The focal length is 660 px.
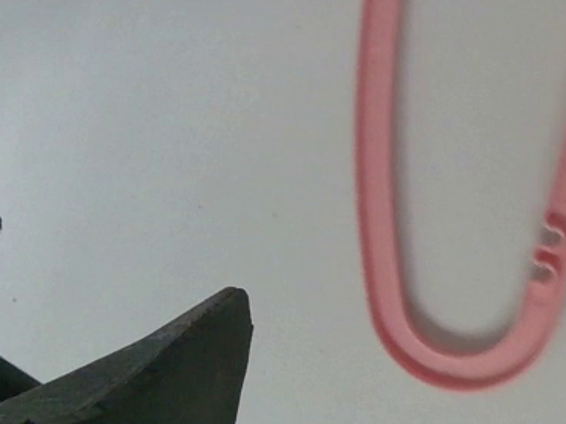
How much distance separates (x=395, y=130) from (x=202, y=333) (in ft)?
0.55

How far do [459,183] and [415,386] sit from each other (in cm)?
8.7

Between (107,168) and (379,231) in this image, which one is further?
(107,168)

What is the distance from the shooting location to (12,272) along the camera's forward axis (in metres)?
0.36

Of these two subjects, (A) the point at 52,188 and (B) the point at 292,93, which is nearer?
(B) the point at 292,93

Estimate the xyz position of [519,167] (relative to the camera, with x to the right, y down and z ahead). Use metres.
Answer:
(0.092, -0.018, 0.246)

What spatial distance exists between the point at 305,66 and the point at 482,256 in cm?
10.9

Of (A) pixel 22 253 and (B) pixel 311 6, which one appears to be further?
(A) pixel 22 253

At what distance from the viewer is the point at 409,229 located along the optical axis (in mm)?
267

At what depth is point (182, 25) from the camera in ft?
1.01

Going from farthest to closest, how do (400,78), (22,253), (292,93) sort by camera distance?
(22,253)
(292,93)
(400,78)

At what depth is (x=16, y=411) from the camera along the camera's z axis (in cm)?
9.0

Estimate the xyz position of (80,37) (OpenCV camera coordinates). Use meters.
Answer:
(-0.091, -0.081, 0.332)

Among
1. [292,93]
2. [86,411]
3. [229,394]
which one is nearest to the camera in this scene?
[86,411]

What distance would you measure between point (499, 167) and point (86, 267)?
0.20 metres

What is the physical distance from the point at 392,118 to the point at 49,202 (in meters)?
0.17

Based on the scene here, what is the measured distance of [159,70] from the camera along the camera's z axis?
314mm

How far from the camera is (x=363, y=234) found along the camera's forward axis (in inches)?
10.83

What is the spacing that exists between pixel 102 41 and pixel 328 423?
0.20m

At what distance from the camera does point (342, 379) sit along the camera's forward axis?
0.28 meters

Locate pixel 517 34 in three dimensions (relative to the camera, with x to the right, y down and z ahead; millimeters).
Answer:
(91, -70, 244)

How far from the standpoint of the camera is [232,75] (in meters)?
0.30

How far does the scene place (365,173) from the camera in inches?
10.71
